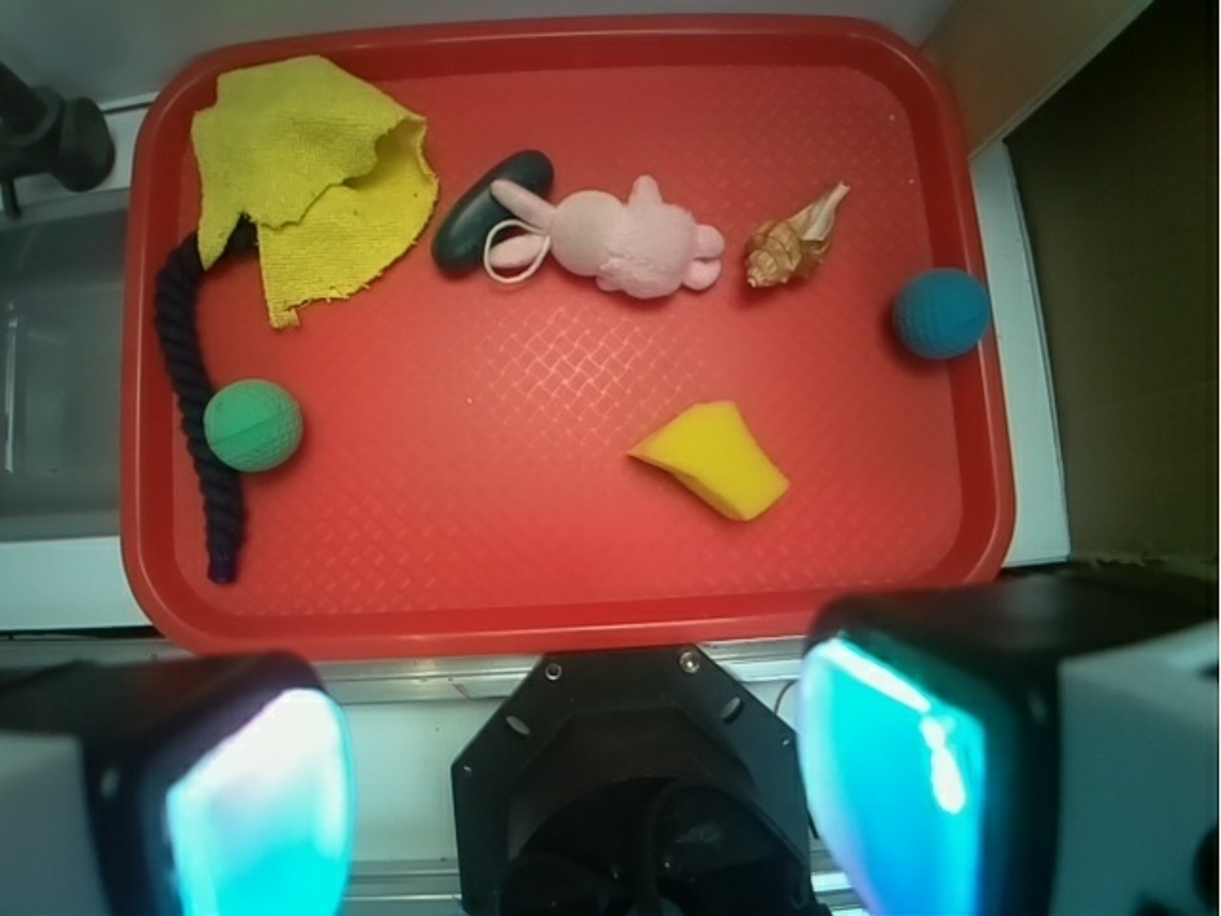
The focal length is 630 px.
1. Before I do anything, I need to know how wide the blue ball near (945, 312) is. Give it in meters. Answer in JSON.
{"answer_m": 0.041}
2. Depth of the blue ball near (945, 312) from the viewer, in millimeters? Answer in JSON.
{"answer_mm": 263}
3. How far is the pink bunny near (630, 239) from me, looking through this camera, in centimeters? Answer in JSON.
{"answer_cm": 26.3}
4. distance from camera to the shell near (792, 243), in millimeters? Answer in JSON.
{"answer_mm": 265}
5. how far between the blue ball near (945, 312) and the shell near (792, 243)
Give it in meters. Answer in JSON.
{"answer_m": 0.072}
